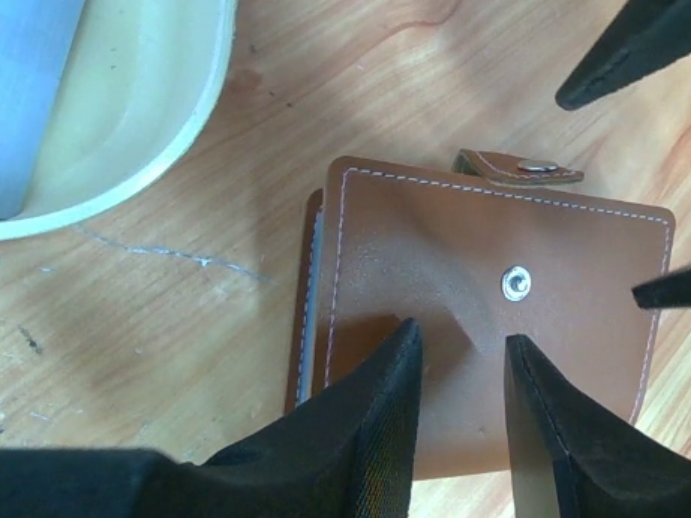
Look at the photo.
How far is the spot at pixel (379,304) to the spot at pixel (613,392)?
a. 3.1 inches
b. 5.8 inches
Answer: a
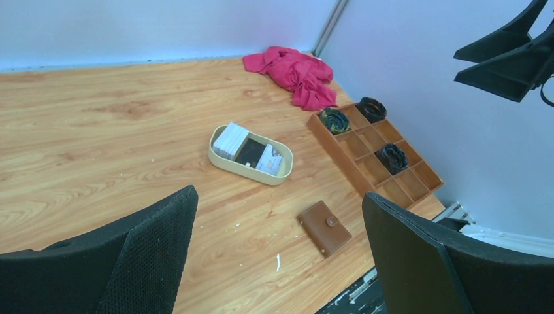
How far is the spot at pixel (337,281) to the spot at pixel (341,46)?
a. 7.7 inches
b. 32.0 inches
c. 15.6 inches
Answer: b
